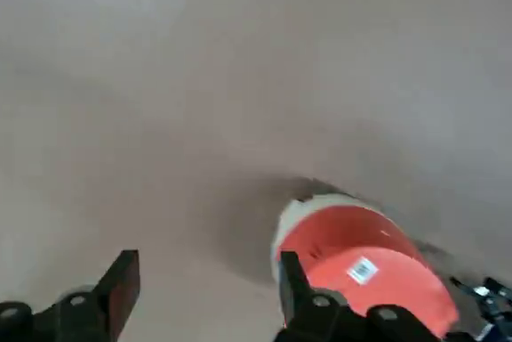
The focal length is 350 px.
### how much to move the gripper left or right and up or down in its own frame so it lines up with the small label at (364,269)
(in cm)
It's 15.0 cm right and 10.1 cm down in the gripper's frame.

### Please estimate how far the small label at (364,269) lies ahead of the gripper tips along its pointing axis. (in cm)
Something like 20.3 cm.

